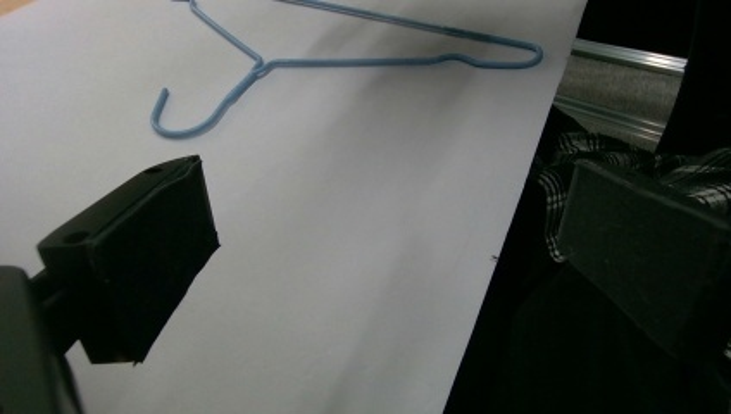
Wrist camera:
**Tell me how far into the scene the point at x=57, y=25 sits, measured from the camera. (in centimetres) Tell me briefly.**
The distance between the lens and the point at x=57, y=25 is 34.9 cm.

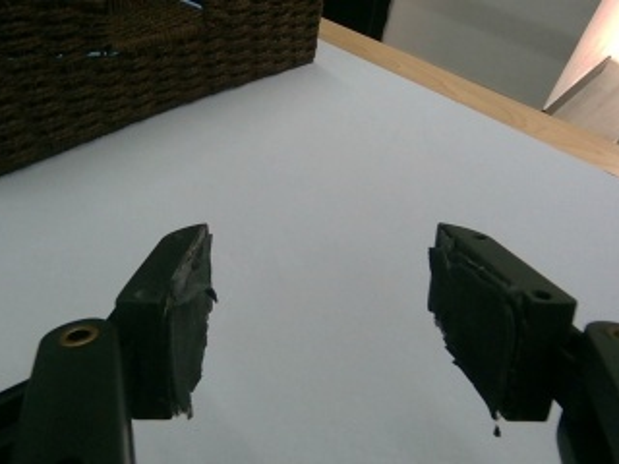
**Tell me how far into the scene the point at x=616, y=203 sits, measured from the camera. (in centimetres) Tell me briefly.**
The distance between the lens and the point at x=616, y=203 is 34.3 cm.

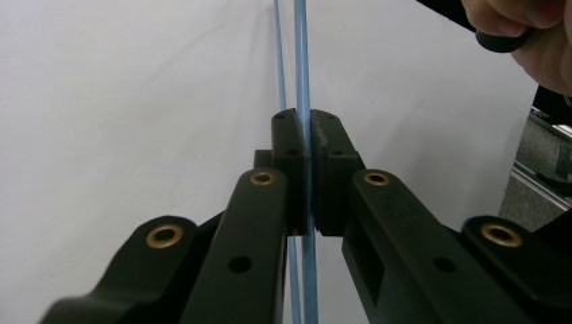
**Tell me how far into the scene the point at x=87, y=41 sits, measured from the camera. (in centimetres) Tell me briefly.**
The distance between the lens and the point at x=87, y=41 is 24.6 cm.

